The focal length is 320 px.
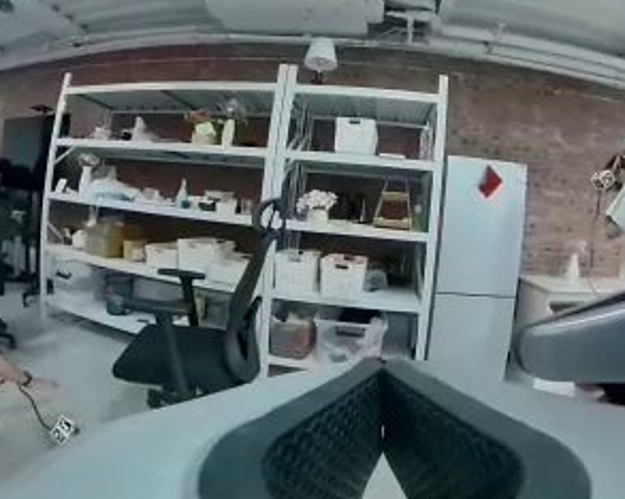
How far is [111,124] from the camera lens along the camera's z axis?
112.93 inches

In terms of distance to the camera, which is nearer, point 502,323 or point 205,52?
point 502,323

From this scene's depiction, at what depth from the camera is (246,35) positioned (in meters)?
2.43

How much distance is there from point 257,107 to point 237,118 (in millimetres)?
252

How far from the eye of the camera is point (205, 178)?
271.4 cm

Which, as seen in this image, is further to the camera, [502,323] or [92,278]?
[92,278]

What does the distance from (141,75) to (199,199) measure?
1.75 metres

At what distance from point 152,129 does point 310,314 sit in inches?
86.52

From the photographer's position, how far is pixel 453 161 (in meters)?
1.76

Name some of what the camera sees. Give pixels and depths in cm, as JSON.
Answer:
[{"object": "office chair", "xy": [199, 331], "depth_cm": 163.8}]

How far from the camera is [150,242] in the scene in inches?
109.02

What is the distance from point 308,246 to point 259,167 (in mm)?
761

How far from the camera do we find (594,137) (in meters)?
2.03

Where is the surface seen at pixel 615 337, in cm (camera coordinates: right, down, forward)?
(10.8, 3.8, 8.6)

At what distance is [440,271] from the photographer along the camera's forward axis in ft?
6.06

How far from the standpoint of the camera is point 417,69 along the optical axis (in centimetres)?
230.9

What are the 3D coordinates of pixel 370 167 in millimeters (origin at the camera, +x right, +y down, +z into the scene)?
(348, -507, 1917)
